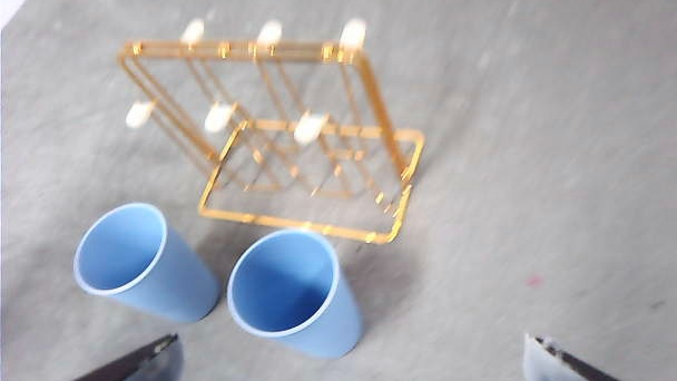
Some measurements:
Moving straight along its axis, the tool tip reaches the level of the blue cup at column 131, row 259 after 30.9 cm.
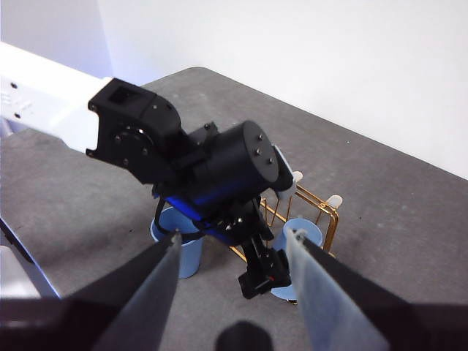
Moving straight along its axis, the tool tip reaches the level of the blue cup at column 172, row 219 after 36.6 cm.
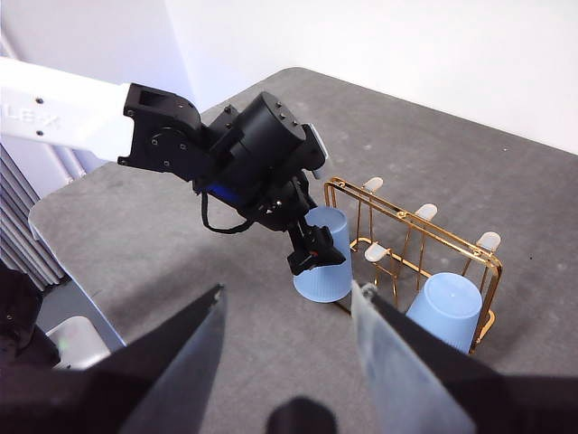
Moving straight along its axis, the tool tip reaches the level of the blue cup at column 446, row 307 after 22.5 cm.
